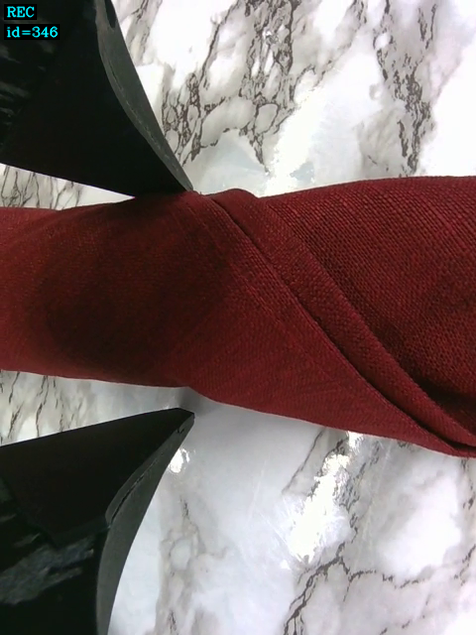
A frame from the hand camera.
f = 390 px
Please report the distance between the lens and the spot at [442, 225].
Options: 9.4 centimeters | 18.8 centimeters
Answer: 9.4 centimeters
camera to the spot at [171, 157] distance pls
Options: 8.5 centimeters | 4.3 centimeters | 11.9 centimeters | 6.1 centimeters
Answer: 11.9 centimeters
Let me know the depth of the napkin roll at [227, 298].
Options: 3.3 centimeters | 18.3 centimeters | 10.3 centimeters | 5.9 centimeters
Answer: 10.3 centimeters
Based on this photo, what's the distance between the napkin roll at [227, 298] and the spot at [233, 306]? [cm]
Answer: 0.3 centimeters
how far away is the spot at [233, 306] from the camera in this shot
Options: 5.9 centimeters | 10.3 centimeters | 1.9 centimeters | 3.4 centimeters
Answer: 10.3 centimeters
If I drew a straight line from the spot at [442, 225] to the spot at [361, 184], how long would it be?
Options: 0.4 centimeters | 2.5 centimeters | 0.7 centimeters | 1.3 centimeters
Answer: 2.5 centimeters
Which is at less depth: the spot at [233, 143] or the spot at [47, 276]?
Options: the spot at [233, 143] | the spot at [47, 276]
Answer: the spot at [47, 276]
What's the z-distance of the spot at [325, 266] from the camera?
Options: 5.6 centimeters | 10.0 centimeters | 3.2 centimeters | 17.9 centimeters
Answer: 10.0 centimeters
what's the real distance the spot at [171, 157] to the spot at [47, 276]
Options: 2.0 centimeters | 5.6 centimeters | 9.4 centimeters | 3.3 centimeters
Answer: 5.6 centimeters
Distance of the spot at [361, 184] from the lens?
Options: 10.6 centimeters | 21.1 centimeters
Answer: 10.6 centimeters
